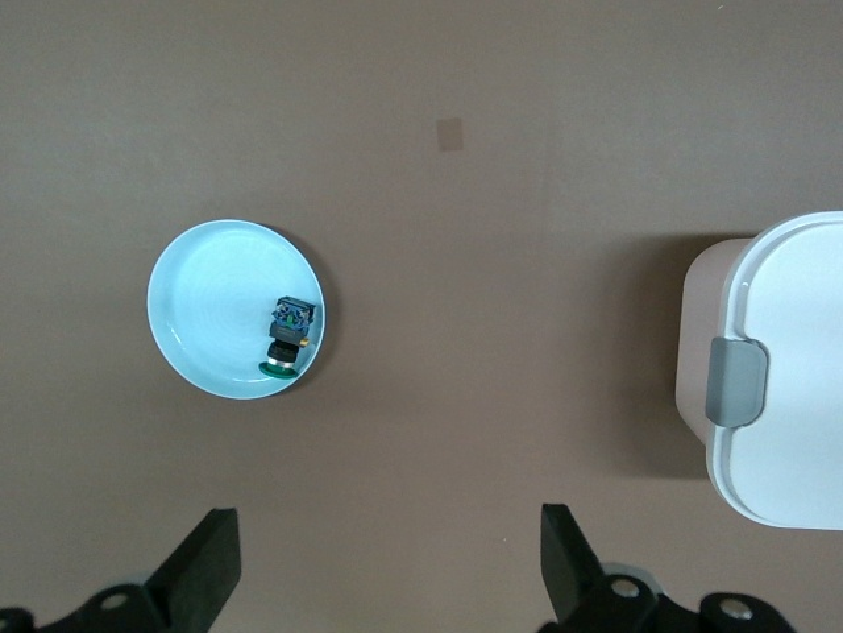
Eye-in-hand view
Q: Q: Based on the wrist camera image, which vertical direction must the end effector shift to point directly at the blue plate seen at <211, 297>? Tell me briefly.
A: Up, in its own frame.
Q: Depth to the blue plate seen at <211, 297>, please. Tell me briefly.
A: Around 53.0 centimeters.
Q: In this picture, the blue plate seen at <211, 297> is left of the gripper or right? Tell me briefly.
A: Pretty sure it's left.
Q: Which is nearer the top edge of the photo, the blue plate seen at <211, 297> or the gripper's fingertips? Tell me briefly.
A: The blue plate seen at <211, 297> is closer to the top edge than the gripper's fingertips.
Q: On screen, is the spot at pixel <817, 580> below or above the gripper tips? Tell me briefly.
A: The spot at pixel <817, 580> appears below the gripper tips in the photo.
